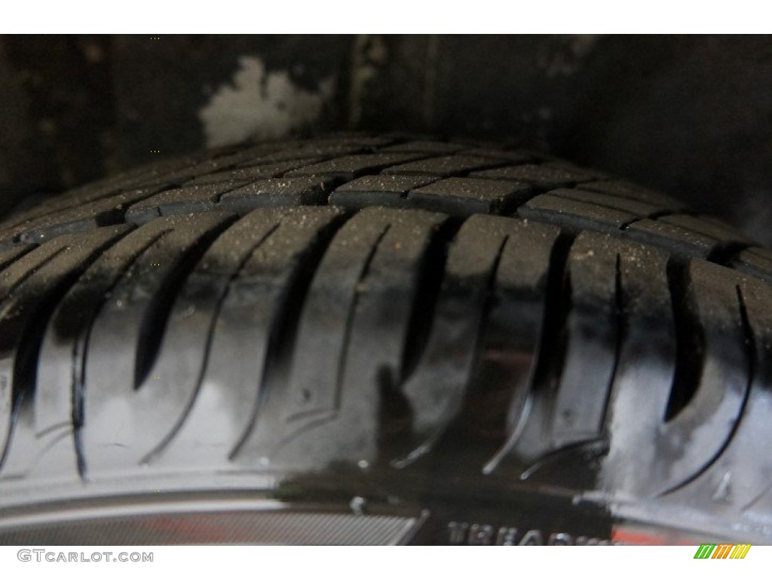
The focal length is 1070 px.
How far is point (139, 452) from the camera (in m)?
0.24
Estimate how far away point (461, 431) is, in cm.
23.7
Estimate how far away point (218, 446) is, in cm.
24.0
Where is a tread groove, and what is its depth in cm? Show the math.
Pixel: (289, 324)
Edges: (233, 458), (344, 213)
Span in the image = √((344 − 233)² + (458 − 213)²) = 269 px
Actual span ≈ 6.0 cm
Depth = focal length × actual span ÷ span in the image = 1070 × 6.0 ÷ 269 = 23.9 cm
